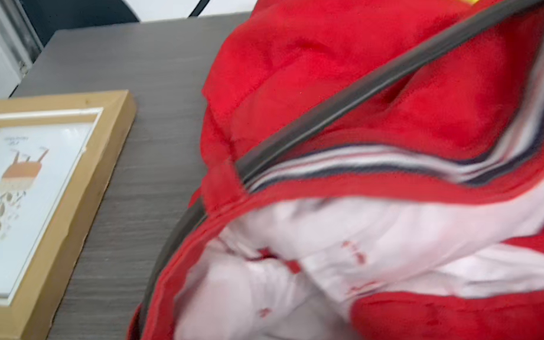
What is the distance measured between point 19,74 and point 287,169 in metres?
0.449

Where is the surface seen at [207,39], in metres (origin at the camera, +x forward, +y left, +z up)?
(0.405, 0.068, 0.127)

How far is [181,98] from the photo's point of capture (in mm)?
340

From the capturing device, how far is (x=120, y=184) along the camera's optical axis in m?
0.277

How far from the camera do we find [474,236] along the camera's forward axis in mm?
163

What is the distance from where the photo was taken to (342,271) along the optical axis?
0.531ft

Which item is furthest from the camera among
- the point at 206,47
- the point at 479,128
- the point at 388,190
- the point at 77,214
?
the point at 206,47

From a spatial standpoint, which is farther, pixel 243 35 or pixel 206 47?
pixel 206 47

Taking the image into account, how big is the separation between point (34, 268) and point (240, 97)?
15.3 cm

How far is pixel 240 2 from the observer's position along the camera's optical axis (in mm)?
446

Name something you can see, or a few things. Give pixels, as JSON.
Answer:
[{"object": "black strap", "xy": [398, 70]}]

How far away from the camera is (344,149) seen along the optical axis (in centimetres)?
14.6

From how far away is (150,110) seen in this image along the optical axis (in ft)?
1.089

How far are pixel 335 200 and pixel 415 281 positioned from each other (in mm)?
56

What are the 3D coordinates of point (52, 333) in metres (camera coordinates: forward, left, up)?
(0.208, 0.120, -0.084)

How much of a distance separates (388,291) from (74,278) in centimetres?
17.8

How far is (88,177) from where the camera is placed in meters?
0.263

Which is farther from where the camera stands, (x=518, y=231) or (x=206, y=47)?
(x=206, y=47)
